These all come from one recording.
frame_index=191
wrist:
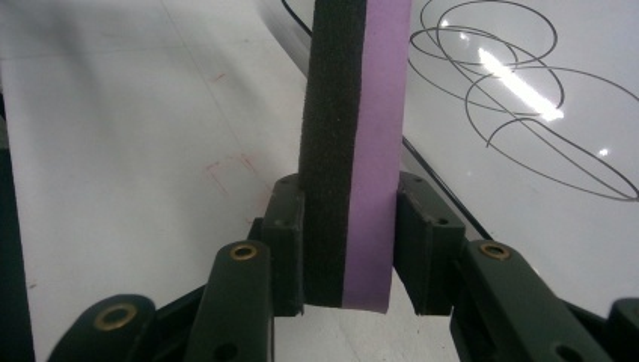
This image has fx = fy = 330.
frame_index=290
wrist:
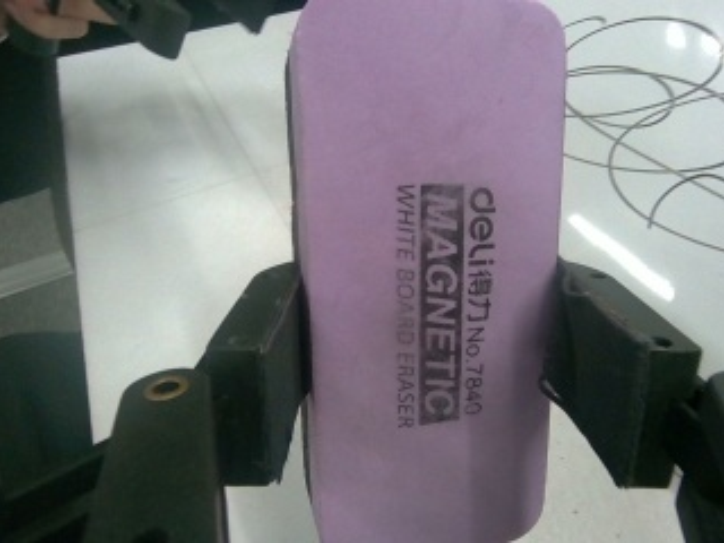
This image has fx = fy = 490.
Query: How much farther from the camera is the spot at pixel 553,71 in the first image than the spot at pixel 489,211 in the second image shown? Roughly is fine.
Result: 9 centimeters
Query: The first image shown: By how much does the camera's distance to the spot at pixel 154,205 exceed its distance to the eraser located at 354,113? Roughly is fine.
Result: approx. 7 centimeters
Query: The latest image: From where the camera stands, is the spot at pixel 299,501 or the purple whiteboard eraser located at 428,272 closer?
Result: the purple whiteboard eraser located at 428,272
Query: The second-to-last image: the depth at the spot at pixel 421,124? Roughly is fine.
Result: approx. 20 centimeters
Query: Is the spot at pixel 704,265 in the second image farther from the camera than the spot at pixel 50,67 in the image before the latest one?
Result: no
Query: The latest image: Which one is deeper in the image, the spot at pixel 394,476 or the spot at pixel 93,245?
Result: the spot at pixel 93,245
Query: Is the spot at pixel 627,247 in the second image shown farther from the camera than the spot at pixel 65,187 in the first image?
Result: yes
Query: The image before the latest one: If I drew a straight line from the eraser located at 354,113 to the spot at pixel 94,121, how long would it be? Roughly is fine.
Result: approx. 17 centimeters
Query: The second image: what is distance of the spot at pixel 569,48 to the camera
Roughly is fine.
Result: approx. 21 centimeters
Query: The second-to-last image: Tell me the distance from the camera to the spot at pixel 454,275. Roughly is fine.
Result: approx. 7 centimeters
